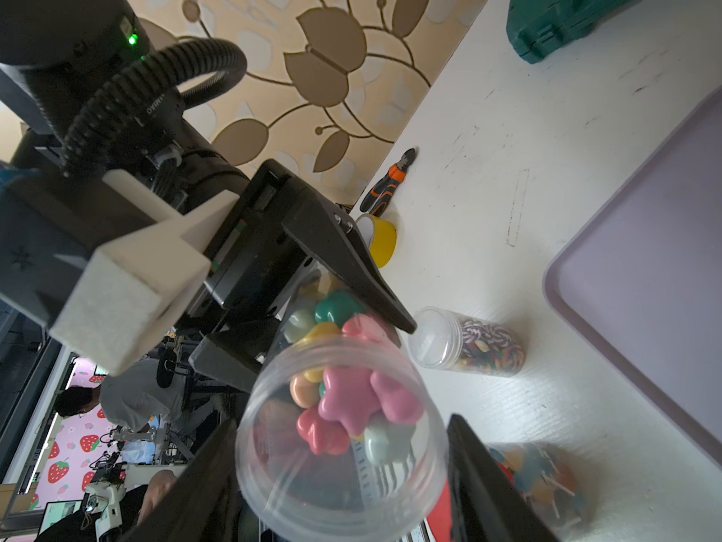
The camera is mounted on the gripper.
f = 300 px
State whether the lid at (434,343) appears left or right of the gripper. right
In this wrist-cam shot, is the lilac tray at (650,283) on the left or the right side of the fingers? right
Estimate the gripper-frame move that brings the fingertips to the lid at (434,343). 3.6in to the right, 3.7in down, 6.1in forward
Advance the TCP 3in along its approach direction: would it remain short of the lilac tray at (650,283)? yep
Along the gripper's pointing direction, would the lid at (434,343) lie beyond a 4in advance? yep
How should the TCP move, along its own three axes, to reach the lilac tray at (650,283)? 10.1in to the right, 1.3in down, 6.0in forward
